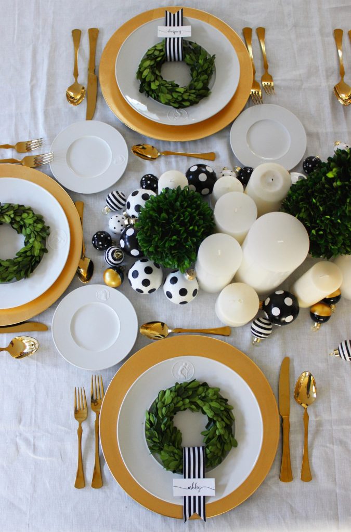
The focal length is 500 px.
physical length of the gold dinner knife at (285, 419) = 23.6 cm
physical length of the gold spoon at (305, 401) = 21.1 cm
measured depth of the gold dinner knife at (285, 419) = 94.8 cm
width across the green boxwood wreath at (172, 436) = 16.1 cm
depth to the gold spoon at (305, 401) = 96.4 cm
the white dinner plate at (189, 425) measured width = 27.0 cm
